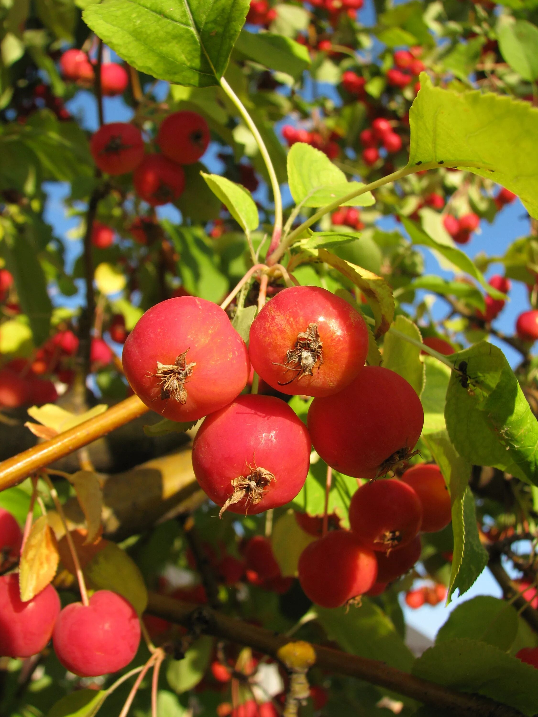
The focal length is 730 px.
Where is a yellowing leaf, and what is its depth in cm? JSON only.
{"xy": [367, 288], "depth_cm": 15.0}
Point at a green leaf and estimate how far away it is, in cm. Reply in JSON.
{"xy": [461, 513], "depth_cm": 14.7}
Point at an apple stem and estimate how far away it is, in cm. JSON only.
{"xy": [69, 541], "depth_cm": 19.4}
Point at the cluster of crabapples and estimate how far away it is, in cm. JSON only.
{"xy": [275, 435], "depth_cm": 14.1}
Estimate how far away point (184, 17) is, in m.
0.18
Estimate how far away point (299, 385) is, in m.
0.14
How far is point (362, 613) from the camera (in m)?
0.24
